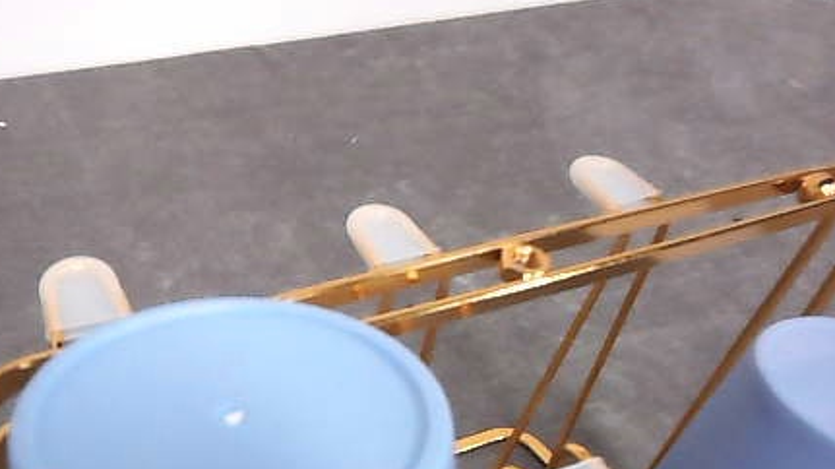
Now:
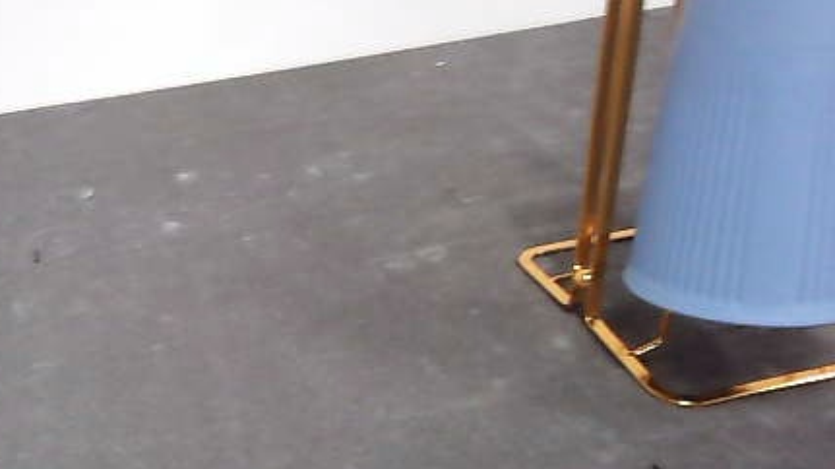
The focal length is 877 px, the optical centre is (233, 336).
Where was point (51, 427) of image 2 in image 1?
out of view
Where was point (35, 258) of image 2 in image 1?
out of view
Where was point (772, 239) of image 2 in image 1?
out of view
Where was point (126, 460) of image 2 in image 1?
out of view
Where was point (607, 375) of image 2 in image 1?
out of view
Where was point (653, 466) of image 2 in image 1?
out of view
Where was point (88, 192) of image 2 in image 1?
out of view
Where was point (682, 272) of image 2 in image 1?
out of view
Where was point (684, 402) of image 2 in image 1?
out of view
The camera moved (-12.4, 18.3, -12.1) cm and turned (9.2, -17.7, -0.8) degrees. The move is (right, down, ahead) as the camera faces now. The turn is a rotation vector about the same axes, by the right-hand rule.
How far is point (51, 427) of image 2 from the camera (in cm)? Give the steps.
Match in image 1: out of view, so can't triangulate
Depth ≈ 35.1 cm
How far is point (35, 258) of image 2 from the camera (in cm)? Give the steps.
Match in image 1: out of view, so can't triangulate
Depth ≈ 47.9 cm
